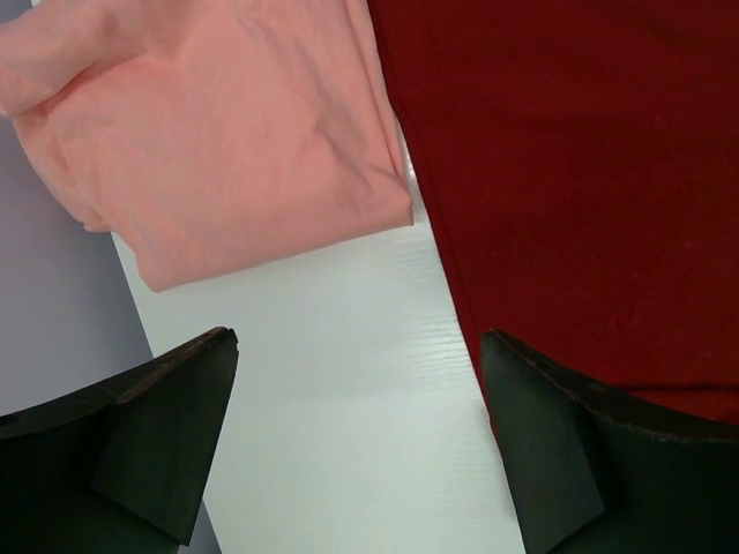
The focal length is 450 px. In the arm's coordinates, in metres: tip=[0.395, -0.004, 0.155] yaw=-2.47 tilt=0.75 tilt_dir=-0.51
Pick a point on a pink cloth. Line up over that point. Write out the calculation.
Pink cloth: pixel (219, 132)
Spot straight below the gripper: (438, 266)
Gap right in the image ≈ -0.119 m
Gap up in the image ≈ 0.080 m
Image right, in the arm's axes = (cos(yaw), sin(yaw)) = (cos(-2.47), sin(-2.47)) = (-0.783, -0.622)
Image up, in the arm's axes = (-sin(yaw), cos(yaw)) = (0.622, -0.783)
Move = gap right × image right + gap up × image up = -0.119 × (-0.783, -0.622) + 0.080 × (0.622, -0.783) = (0.143, 0.011) m
Target = tip + move = (0.395, -0.004) + (0.143, 0.011) = (0.538, 0.007) m
Length of the move = √(0.143² + 0.011²) = 0.143 m
Lined up already (within 0.02 m)? 0.143 ≥ 0.02, so no
